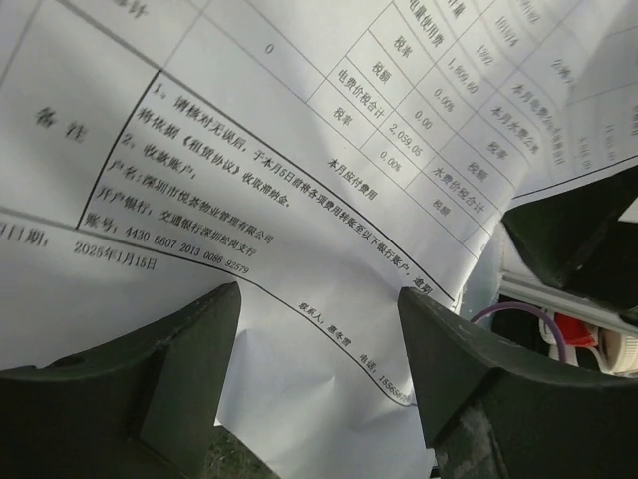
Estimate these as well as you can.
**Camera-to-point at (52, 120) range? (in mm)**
84

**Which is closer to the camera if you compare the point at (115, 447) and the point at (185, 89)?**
point at (115, 447)

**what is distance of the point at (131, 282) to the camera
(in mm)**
112

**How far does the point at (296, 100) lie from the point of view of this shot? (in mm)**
121

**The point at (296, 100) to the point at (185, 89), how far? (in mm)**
34

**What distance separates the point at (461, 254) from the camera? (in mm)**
167

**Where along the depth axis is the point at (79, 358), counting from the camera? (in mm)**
74

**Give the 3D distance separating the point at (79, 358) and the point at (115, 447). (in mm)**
20

